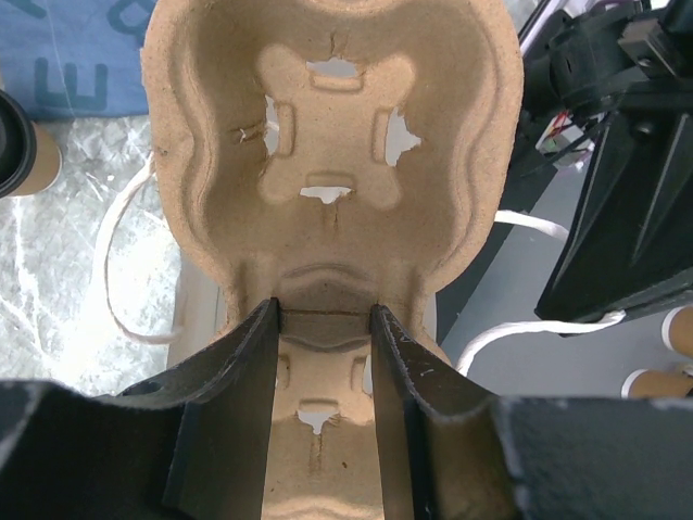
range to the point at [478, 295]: 20 inches.
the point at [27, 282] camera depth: 15 inches.
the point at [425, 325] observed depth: 6 inches.
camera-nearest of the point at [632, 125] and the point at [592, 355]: The point at [632, 125].
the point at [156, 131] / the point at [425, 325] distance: 4 inches.
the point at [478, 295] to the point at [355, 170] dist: 15 inches.
